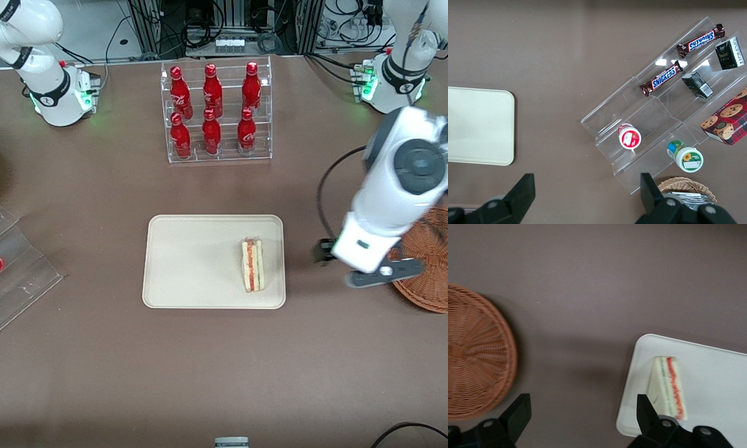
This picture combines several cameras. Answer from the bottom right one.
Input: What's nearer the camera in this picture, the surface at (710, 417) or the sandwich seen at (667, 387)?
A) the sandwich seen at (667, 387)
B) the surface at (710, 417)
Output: A
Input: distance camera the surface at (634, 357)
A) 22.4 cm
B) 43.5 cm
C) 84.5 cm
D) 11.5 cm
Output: B
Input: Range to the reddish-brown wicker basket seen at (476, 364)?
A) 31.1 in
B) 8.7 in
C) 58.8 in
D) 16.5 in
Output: D
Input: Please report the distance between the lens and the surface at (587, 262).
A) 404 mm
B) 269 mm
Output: A
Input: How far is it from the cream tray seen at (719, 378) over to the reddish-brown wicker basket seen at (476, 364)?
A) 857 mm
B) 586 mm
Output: B
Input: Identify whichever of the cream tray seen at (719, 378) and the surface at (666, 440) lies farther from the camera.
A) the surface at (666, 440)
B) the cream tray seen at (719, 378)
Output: B
